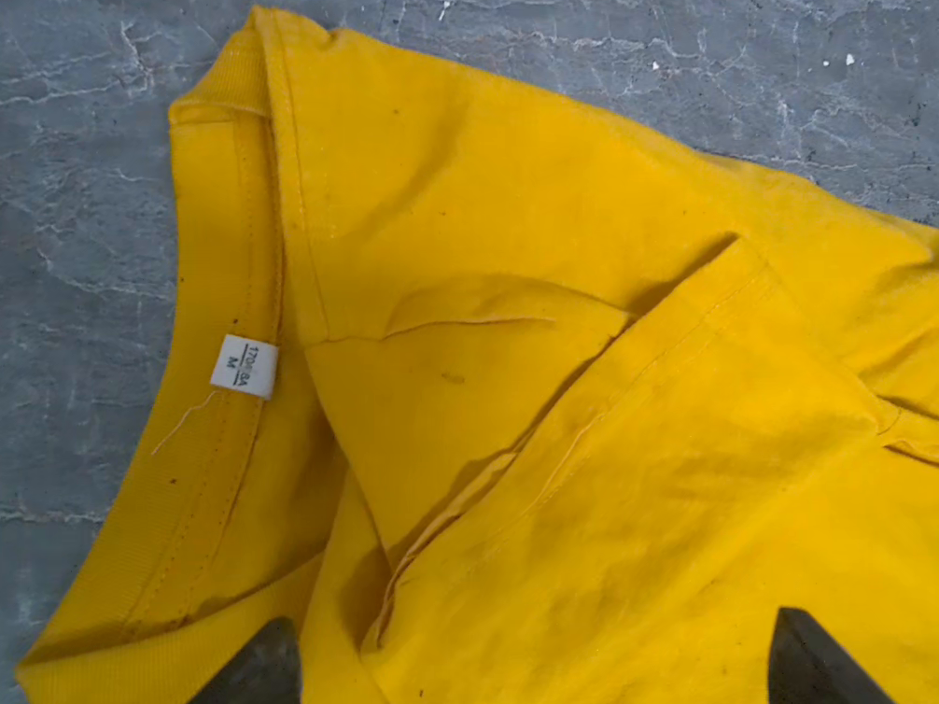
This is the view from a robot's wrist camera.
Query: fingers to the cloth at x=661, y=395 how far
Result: 12.6 centimeters
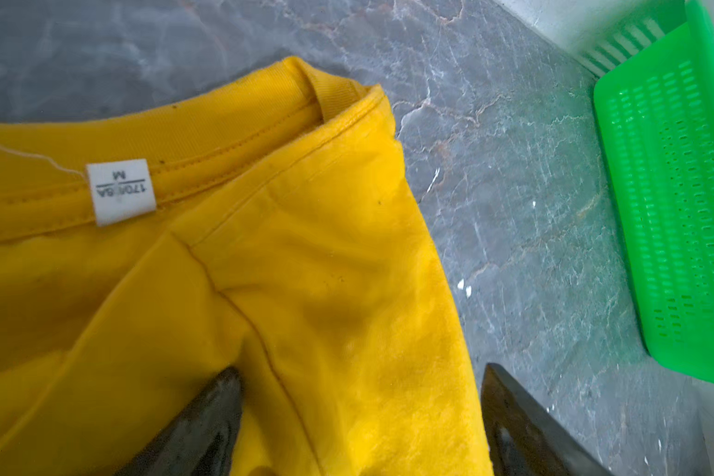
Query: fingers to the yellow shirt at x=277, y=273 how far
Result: 4.4 centimeters
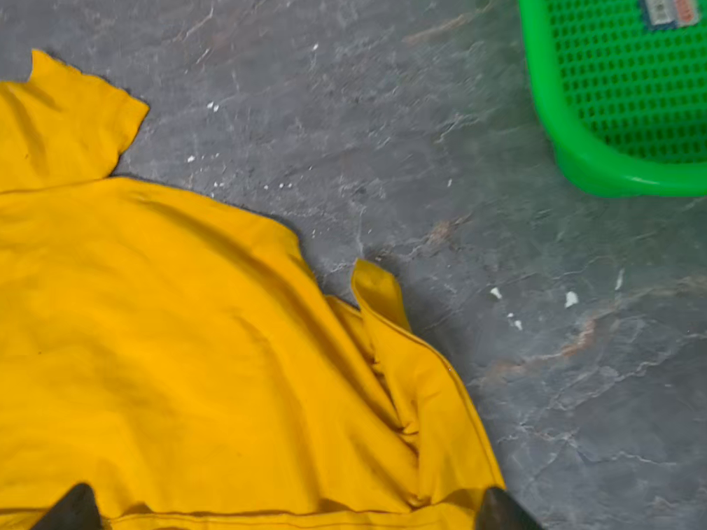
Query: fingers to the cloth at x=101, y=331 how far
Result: 34.8 centimeters
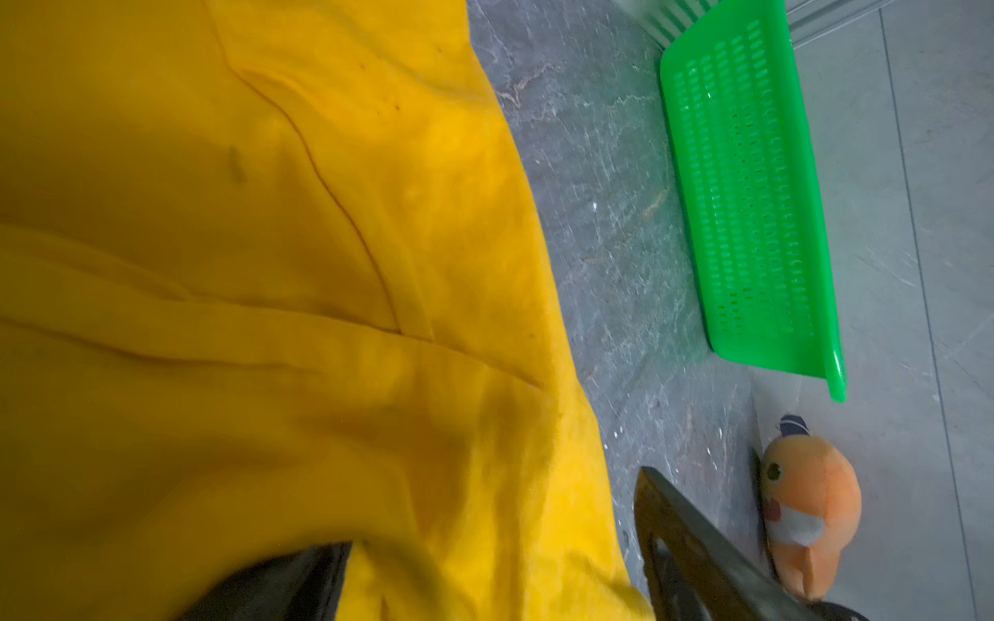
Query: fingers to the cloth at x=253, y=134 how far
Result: 10.8 centimeters
